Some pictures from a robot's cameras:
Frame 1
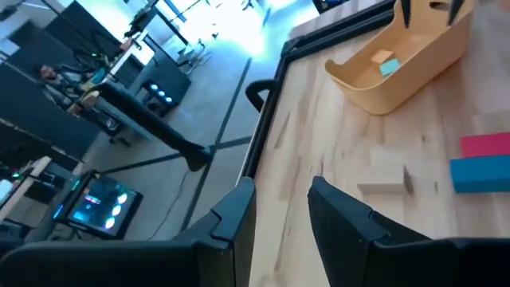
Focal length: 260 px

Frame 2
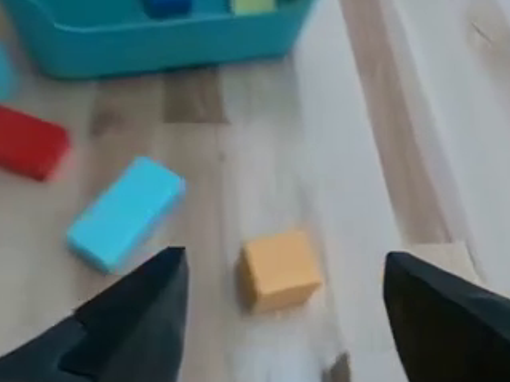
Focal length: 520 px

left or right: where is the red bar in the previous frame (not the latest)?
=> right
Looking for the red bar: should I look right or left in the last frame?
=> left
